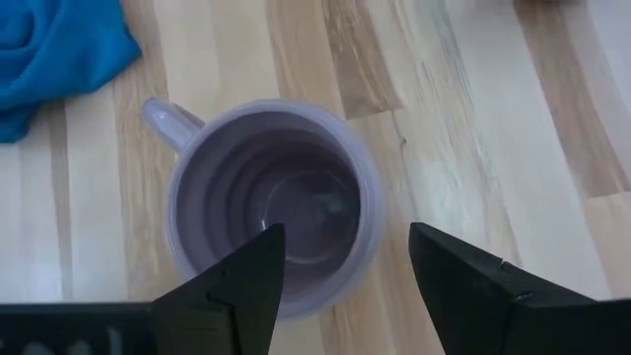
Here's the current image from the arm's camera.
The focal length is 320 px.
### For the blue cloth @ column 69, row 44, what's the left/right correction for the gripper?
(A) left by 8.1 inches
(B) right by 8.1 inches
(A) left by 8.1 inches

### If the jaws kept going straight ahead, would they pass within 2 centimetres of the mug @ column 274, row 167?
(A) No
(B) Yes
(A) No

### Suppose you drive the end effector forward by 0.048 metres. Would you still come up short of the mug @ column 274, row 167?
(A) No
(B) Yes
(B) Yes

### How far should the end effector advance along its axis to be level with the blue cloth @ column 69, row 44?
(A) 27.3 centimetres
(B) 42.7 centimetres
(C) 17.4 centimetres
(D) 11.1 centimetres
(C) 17.4 centimetres

